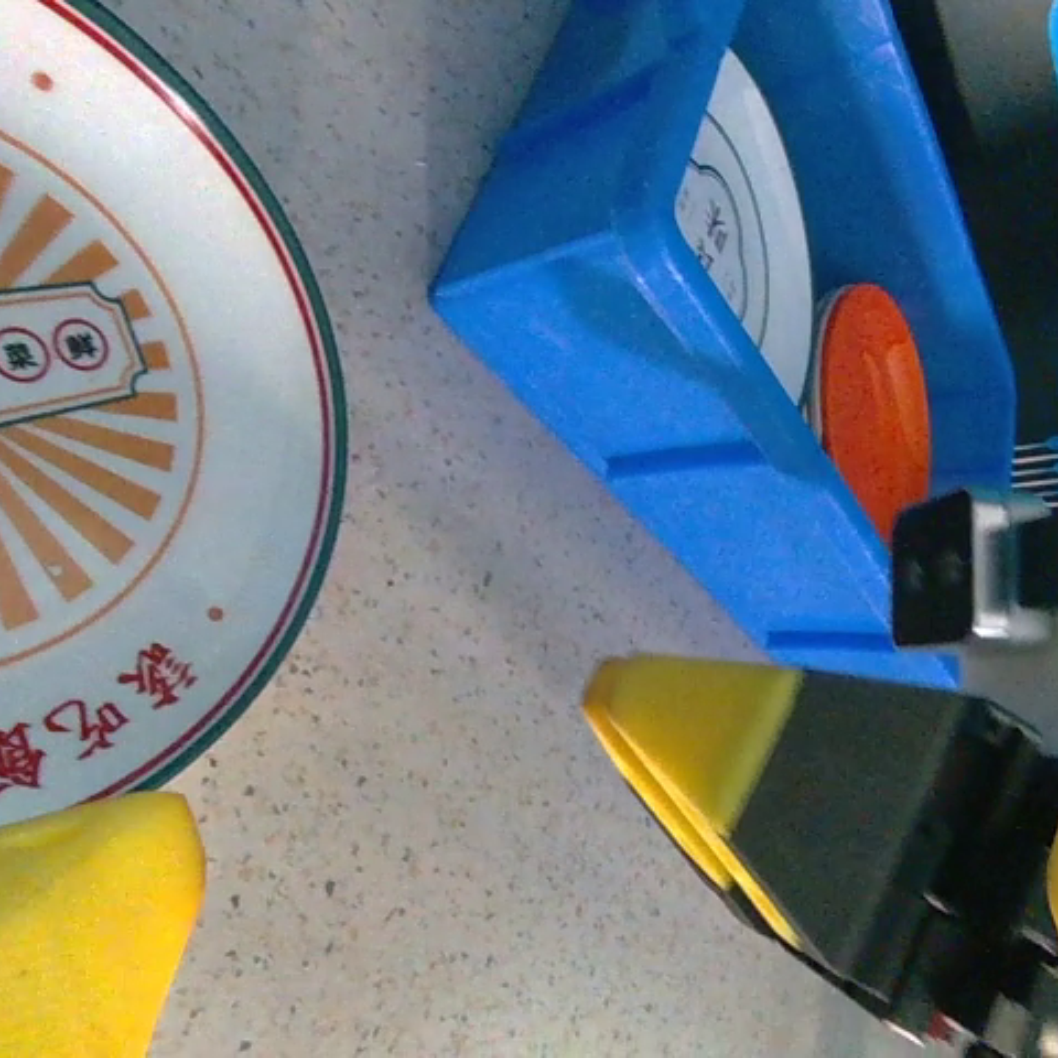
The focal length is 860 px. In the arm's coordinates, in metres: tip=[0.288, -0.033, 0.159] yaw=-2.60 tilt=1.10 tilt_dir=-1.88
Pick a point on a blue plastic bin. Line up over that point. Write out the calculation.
Blue plastic bin: pixel (574, 285)
Where the gripper would land: (63, 755)
Error right in the image ≈ 0.095 m
Error up in the image ≈ 0.121 m
Image right, in the arm's axes = (cos(yaw), sin(yaw)) = (cos(-2.60), sin(-2.60)) = (-0.857, -0.516)
Image up, in the arm's axes = (-sin(yaw), cos(yaw)) = (0.516, -0.857)
Move = error right × image right + error up × image up = 0.095 × (-0.857, -0.516) + 0.121 × (0.516, -0.857) = (-0.019, -0.153) m
Target = tip + move = (0.288, -0.033) + (-0.019, -0.153) = (0.269, -0.186) m
Length of the move = √((-0.019)² + (-0.153)²) = 0.154 m
Lined up to begin with (within 0.02 m)? 0.154 ≥ 0.02, so no
